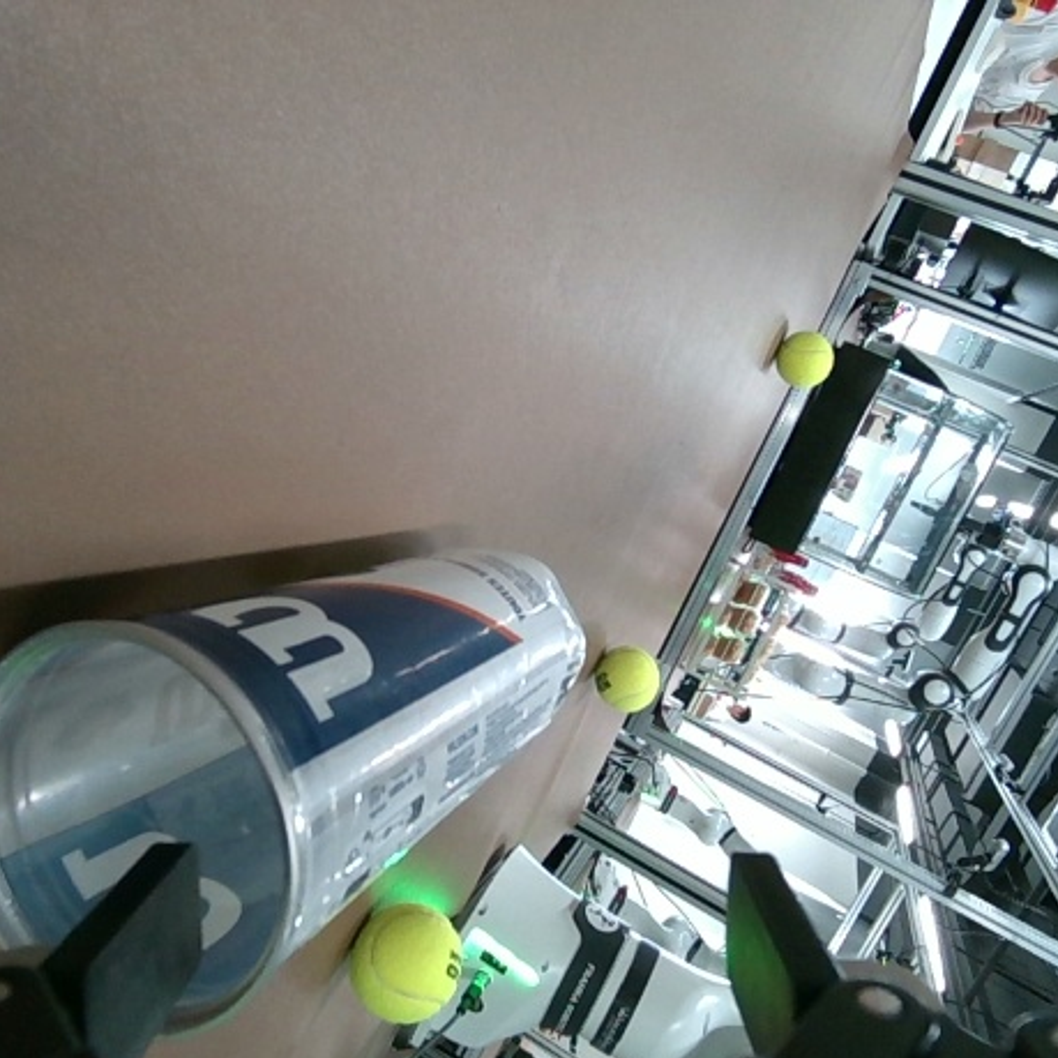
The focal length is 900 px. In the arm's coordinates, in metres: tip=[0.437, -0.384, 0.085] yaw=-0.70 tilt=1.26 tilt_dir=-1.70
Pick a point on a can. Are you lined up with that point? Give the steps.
Can: pixel (305, 759)
Spot straight below the gripper: (324, 813)
Gap right in the picture ≈ 0.005 m (measured in the arm's xy plane; from this camera angle, the point appears left of the landing spot)
Gap up in the picture ≈ 0.010 m
Picture right, in the arm's axes = (cos(yaw), sin(yaw)) = (cos(-0.70), sin(-0.70)) = (0.765, -0.644)
Picture up, in the arm's axes = (-sin(yaw), cos(yaw)) = (0.644, 0.765)
Move = gap right * picture right + gap up * picture up = 0.005 * (0.765, -0.644) + 0.010 * (0.644, 0.765) = (0.010, 0.004) m
New position = tip + move = (0.437, -0.384) + (0.010, 0.004) = (0.447, -0.380) m
Length of the move = sqrt(0.010^2 + 0.004^2) = 0.011 m
Lined up (within 0.02 m)? 0.011 < 0.02, so yes
